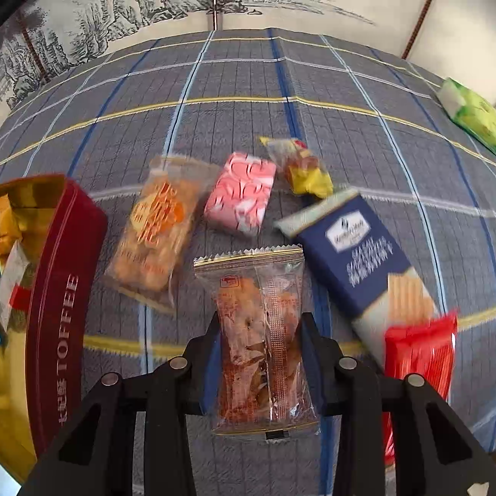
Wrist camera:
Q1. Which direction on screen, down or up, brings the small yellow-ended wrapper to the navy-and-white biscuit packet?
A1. down

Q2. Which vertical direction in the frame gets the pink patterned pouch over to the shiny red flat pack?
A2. down

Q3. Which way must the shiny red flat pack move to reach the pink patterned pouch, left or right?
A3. left

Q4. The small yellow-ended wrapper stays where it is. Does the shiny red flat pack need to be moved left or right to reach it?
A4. left

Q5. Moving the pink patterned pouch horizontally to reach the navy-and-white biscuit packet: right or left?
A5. right

